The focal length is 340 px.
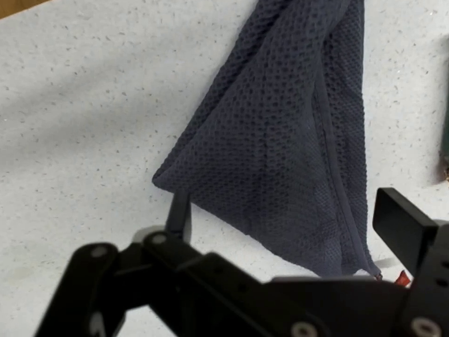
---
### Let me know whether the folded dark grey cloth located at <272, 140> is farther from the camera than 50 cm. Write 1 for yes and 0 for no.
0

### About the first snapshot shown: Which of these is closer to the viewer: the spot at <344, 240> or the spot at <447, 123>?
The spot at <447, 123>

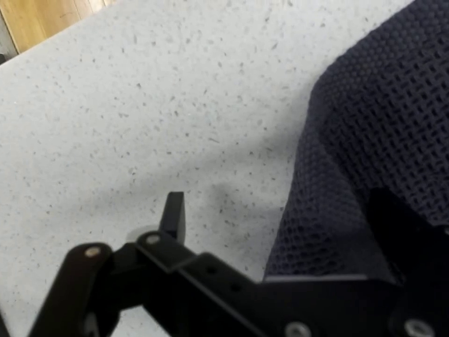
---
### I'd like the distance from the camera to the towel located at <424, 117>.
15.1 cm

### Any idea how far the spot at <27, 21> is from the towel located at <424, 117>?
152.7 cm

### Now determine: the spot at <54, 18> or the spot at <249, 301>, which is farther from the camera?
The spot at <54, 18>

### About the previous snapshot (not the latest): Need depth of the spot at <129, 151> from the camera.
28.5 cm

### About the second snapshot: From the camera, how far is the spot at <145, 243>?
11.0 cm

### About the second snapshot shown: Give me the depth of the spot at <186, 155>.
20.1 cm

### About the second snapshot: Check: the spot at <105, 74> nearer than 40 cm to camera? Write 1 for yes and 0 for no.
1

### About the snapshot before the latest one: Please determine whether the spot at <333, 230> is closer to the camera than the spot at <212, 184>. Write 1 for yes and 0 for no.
0

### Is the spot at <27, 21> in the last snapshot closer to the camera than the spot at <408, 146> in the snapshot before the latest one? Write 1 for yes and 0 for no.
0

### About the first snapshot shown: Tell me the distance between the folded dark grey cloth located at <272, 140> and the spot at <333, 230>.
12.9 cm

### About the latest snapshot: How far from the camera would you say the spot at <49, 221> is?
26.1 cm

